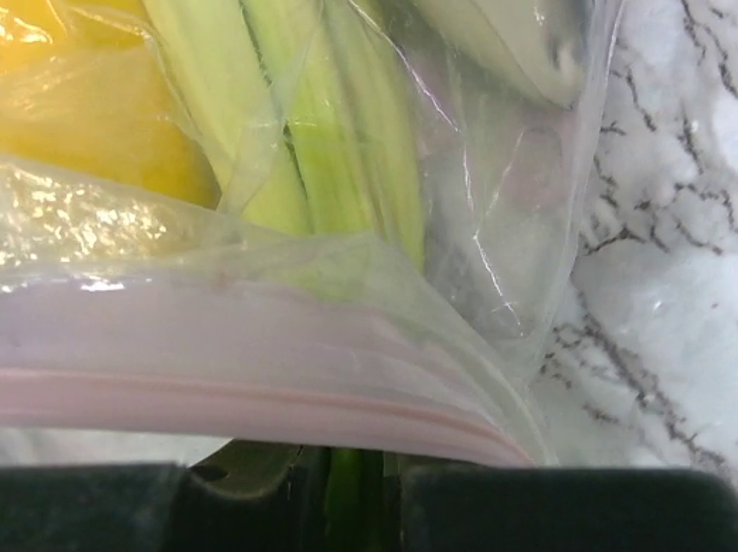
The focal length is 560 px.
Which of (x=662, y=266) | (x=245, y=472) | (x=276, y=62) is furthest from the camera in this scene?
(x=662, y=266)

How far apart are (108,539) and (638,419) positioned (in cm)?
16.6

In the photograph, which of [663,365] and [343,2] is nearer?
[343,2]

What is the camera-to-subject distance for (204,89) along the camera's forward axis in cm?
13.3

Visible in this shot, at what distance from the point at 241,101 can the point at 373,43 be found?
35 mm

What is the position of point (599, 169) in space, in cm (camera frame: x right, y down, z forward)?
(6.3, -2.9, 15.0)

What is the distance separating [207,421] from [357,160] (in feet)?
0.242

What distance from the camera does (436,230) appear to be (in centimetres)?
15.6

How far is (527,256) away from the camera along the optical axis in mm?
158

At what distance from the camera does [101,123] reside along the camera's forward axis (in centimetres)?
14.8

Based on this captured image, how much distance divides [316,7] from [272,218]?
0.166ft

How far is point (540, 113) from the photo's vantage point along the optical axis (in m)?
0.147

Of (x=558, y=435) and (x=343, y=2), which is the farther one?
(x=558, y=435)

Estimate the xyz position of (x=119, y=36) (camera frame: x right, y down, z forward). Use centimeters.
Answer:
(-6.4, -6.1, 14.5)

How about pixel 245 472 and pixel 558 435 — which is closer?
pixel 245 472

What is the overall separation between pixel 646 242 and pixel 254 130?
108 mm

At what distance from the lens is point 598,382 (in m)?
0.164

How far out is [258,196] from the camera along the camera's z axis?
12.8 centimetres

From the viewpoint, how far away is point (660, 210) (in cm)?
14.8

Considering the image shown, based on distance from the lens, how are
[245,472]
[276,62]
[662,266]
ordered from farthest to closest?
[662,266] → [276,62] → [245,472]

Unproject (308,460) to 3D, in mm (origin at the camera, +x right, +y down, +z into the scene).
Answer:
(-9, 27, 80)

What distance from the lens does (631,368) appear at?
16.0 centimetres

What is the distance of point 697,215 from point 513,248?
0.049 meters
